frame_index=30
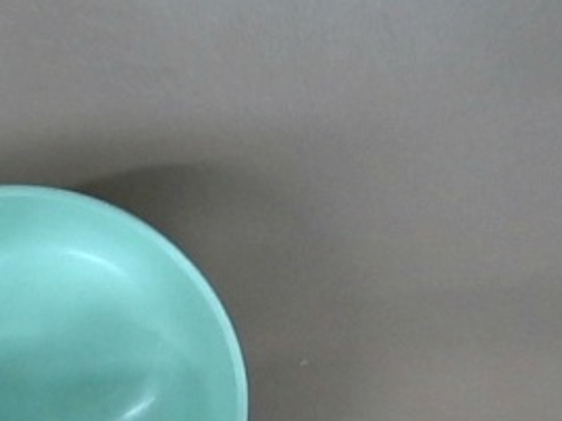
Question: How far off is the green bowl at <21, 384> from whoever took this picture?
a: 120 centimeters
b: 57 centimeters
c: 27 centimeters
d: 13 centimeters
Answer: c

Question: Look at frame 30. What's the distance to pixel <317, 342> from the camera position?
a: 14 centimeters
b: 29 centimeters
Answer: b

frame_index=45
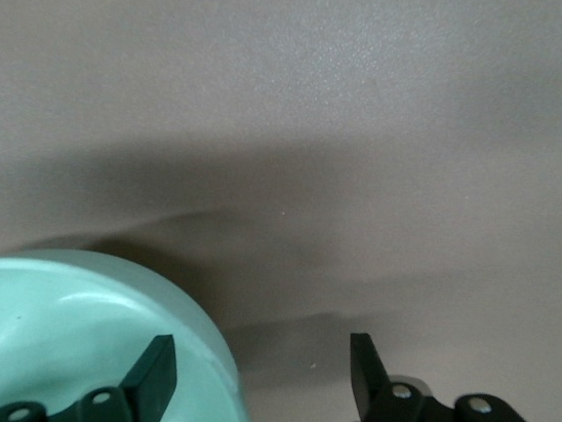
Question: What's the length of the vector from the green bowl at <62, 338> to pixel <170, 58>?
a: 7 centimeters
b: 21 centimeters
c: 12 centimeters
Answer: c

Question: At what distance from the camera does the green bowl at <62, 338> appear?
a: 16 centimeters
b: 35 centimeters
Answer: a

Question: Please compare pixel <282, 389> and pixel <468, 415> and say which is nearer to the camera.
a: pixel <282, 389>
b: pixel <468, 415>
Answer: b

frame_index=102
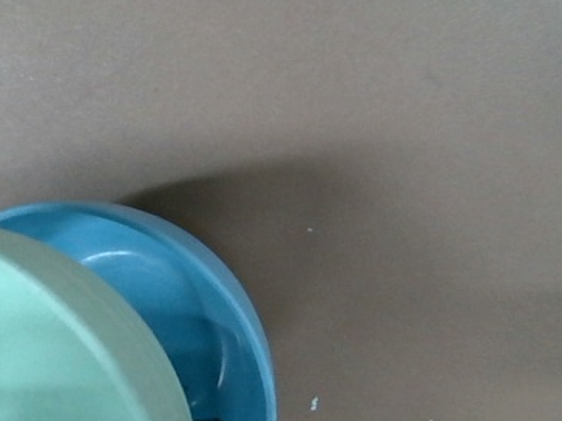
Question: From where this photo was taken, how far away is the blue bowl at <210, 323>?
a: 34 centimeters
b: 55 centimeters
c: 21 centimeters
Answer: c

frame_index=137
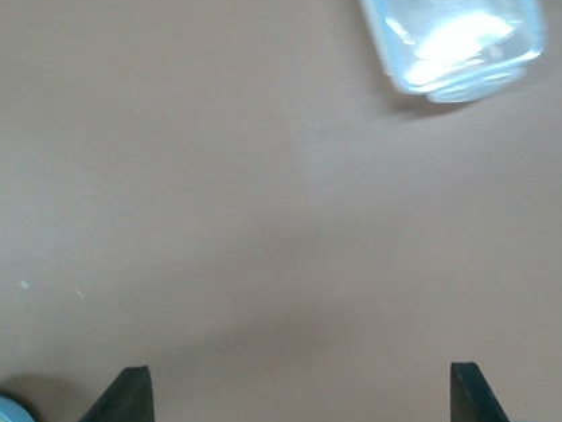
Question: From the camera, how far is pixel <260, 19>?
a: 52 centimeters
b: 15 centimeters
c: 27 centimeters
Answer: a

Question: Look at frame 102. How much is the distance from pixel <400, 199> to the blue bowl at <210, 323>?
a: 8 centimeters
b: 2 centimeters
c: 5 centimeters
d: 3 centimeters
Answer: a

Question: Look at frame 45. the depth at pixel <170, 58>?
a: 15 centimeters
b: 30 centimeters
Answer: a

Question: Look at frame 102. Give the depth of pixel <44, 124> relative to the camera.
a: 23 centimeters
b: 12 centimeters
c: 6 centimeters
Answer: a

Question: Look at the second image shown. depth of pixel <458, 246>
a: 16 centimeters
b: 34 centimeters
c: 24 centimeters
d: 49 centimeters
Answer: a

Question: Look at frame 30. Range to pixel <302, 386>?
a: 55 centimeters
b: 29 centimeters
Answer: b

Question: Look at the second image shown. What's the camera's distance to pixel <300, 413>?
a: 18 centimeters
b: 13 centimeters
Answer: a

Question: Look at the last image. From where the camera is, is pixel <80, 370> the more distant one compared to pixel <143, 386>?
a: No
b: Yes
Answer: b

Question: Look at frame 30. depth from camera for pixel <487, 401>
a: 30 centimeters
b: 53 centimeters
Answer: a

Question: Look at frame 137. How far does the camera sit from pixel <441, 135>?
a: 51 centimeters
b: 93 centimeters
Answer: a

